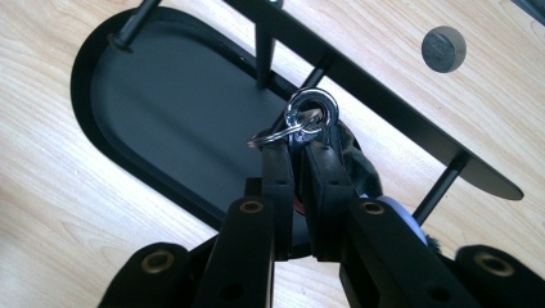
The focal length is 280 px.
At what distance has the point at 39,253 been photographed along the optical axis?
11.14 inches

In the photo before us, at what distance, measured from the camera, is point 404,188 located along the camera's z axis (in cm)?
30.0

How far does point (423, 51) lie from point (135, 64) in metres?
0.30

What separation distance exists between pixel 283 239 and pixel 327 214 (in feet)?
0.05

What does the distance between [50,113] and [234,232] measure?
0.31 m

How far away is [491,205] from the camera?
306 millimetres

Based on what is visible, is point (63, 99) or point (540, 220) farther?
point (540, 220)

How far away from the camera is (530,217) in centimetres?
30.9

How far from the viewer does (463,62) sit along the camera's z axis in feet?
0.98

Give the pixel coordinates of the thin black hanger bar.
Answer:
[386,96]

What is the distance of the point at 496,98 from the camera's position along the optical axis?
303mm

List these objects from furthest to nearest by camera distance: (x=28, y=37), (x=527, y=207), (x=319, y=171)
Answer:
1. (x=527, y=207)
2. (x=28, y=37)
3. (x=319, y=171)

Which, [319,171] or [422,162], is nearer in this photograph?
[319,171]

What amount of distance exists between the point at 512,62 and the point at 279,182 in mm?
358

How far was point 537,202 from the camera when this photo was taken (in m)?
0.31

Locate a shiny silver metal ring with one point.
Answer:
(311, 116)

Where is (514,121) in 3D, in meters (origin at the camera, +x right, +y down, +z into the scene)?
(0.269, -0.037, 0.305)

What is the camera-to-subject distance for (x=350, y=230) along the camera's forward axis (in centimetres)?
7.2

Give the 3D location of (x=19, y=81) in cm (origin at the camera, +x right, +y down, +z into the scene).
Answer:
(-25.1, -7.3, 27.7)
